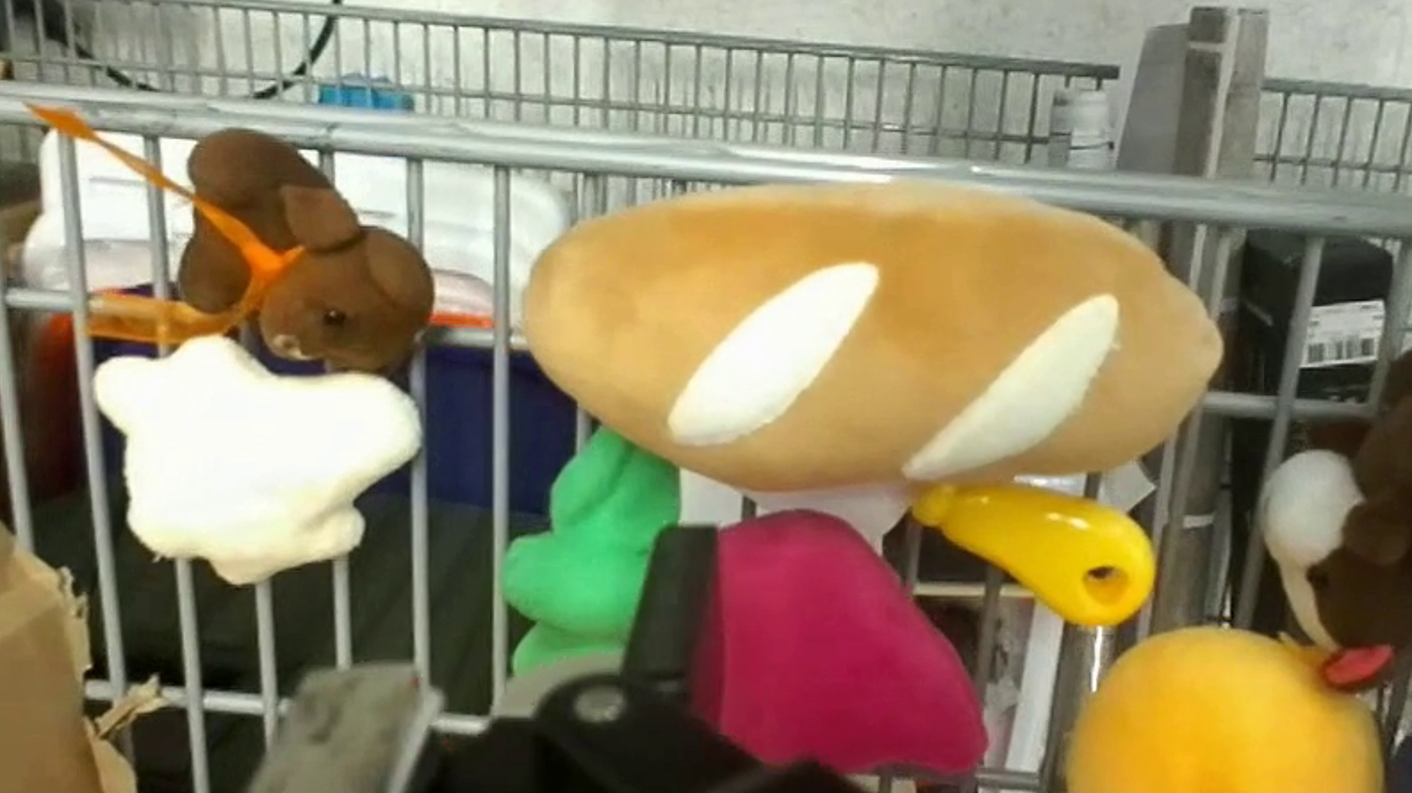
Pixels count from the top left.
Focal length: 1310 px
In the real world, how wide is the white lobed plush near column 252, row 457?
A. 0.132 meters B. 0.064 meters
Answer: B
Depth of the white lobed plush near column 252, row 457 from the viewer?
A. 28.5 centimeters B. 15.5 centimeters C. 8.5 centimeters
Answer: A
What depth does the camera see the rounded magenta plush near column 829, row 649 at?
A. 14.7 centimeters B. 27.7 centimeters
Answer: B
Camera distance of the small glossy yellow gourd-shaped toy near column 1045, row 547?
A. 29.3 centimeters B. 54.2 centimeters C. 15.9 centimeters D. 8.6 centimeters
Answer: A
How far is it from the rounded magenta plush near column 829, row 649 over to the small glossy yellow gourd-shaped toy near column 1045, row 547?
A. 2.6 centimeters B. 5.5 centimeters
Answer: B
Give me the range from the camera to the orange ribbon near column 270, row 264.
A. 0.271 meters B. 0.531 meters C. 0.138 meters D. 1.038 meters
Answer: A
